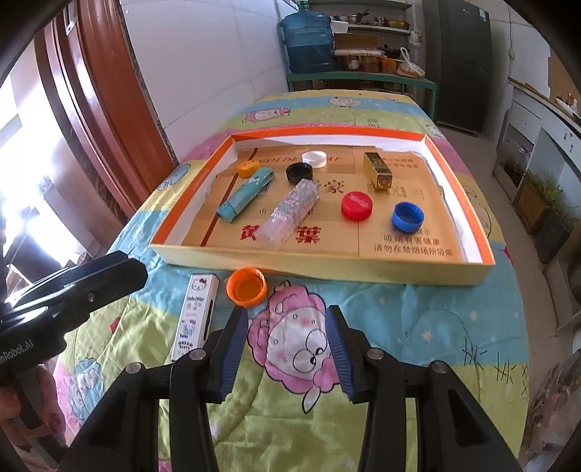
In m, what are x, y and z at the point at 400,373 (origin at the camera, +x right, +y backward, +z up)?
(0.041, -0.065, -0.043)

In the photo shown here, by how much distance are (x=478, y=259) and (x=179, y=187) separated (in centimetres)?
37.4

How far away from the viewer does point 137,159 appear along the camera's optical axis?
0.28m

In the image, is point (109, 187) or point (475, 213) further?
point (109, 187)

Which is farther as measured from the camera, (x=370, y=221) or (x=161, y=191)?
(x=161, y=191)

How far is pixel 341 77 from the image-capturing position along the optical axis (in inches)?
33.70

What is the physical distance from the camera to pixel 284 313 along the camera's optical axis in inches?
6.25

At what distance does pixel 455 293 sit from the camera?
14.2 cm

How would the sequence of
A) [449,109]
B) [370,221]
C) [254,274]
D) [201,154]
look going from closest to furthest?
[254,274] → [370,221] → [201,154] → [449,109]

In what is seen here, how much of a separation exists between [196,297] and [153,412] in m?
0.12

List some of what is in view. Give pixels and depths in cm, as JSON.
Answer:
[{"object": "tray", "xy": [320, 260], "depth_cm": 14.8}]

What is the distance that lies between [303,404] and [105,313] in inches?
8.77

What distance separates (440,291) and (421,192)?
120 mm

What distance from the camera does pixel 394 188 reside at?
21.8 centimetres

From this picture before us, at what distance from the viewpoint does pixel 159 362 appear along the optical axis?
0.14m

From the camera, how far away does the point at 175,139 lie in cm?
34.5

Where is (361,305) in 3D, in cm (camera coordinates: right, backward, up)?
(5.2, -15.1, -3.7)

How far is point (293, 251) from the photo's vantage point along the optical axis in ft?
0.62
